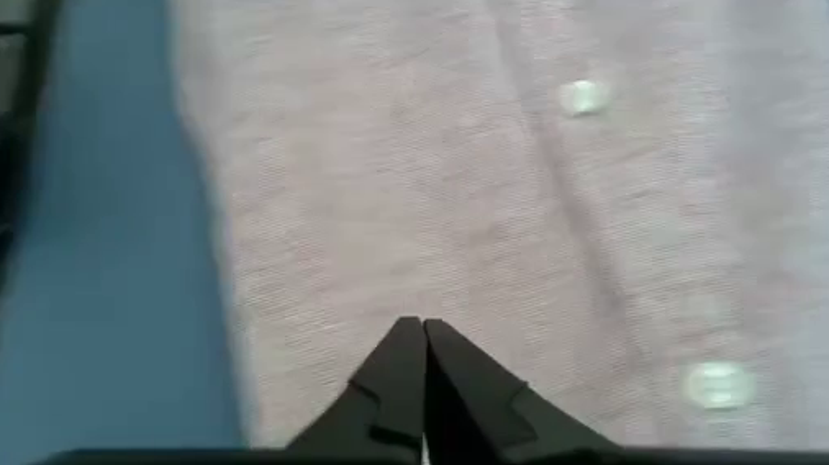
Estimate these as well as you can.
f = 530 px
(1) Teleop here, how wide is the small white button @ [718, 387] so I can set the jaws in cm?
Solution: about 1.7 cm
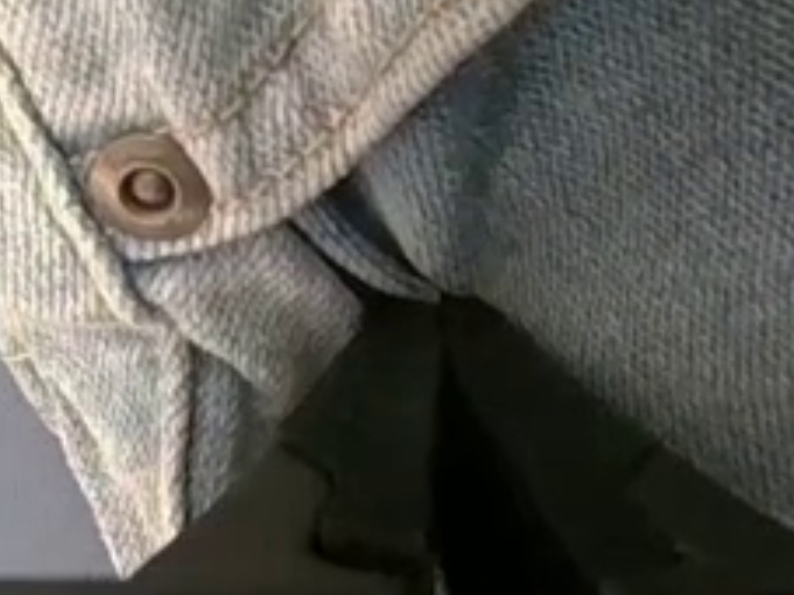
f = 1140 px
(2) Teleop here, how wide is the metal rivet @ [152, 190] so I can set the jaws in cm?
Solution: about 1.0 cm
